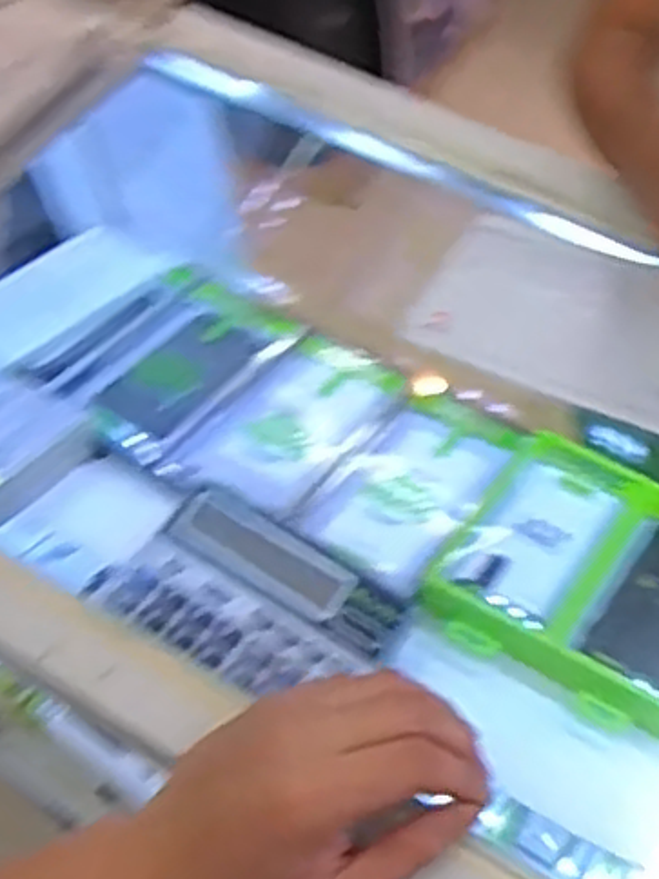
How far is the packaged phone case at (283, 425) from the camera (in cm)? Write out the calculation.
Edges: (186, 487), (335, 344)
Physical size: about 16.1 cm
Apparent size = sqrt((335 - 186)^2 + (487 - 344)^2) = 207 px
Focal length: about 1090 px
Distance = focal length * physical size / apparent size = 1090 * 16.1 / 207 = 84.8 cm
